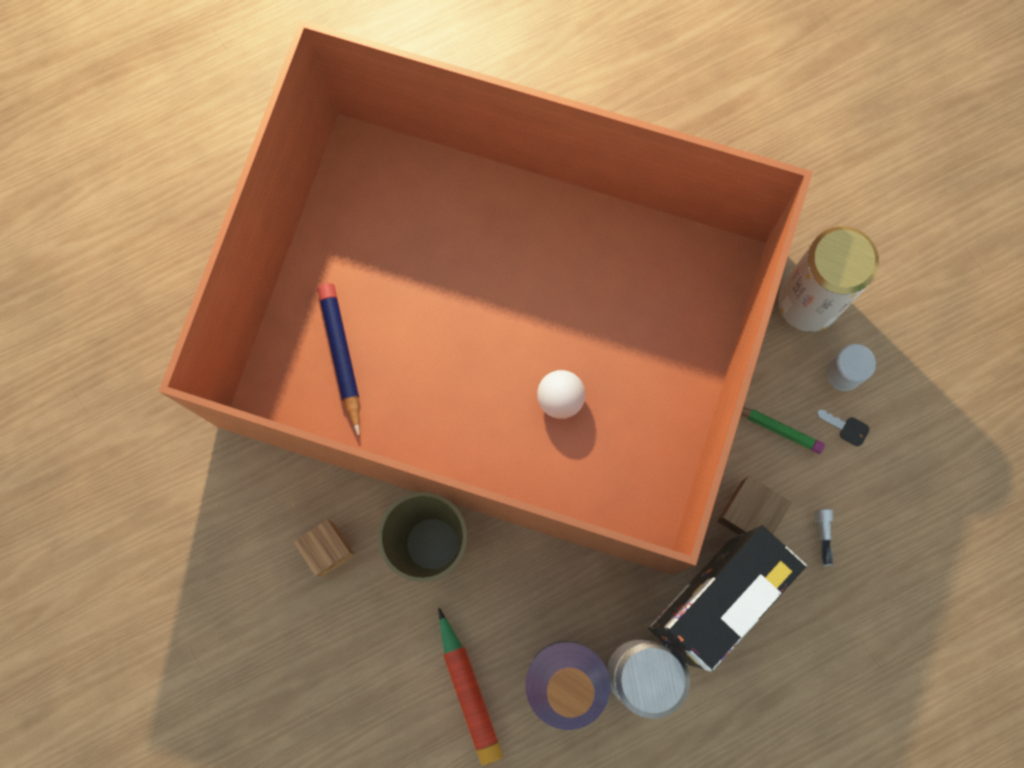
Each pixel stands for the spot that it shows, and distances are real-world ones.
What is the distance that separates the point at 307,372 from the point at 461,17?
34.9 cm

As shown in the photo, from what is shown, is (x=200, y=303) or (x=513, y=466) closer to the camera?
(x=200, y=303)

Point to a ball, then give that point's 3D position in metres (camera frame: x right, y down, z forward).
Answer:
[561, 394], at (0.040, 0.009, 1.037)

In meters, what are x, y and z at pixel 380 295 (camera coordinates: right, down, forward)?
(-0.113, -0.076, 1.096)

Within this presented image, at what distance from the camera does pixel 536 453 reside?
1.068m

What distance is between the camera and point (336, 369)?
1.072 metres

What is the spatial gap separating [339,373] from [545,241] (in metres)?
0.210

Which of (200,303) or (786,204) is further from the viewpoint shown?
(786,204)

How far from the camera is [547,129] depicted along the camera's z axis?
3.300ft

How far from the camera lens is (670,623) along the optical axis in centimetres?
89.2

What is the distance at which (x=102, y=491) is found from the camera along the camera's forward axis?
3.523 feet

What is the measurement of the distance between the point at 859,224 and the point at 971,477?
0.234 m

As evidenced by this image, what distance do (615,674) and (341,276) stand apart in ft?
1.369

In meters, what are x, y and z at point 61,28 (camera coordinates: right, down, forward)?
(-0.407, -0.321, 1.153)

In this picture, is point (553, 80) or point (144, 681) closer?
point (144, 681)

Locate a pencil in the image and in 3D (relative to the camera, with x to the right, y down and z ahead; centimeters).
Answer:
(783,430), at (22.5, 3.9, 106.0)

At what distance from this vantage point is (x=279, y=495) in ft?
3.509

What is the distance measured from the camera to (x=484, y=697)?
1.035 metres

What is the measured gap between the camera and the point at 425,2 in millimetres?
1149
